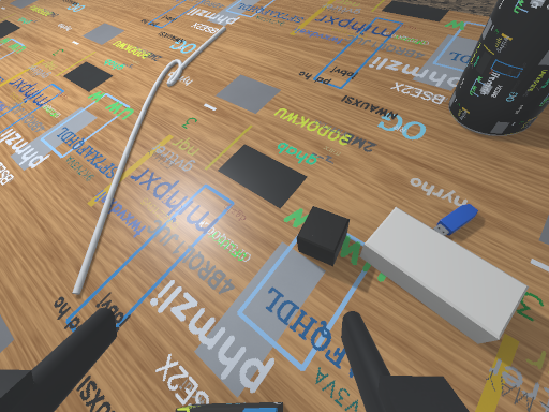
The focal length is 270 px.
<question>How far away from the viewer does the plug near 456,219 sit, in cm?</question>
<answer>19.2</answer>
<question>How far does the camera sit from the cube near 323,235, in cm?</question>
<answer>17.9</answer>
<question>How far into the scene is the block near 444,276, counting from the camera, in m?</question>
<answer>0.158</answer>
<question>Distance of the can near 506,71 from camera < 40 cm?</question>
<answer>yes</answer>
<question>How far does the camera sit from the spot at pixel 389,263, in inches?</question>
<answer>6.6</answer>
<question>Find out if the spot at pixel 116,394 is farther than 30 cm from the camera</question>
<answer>no</answer>
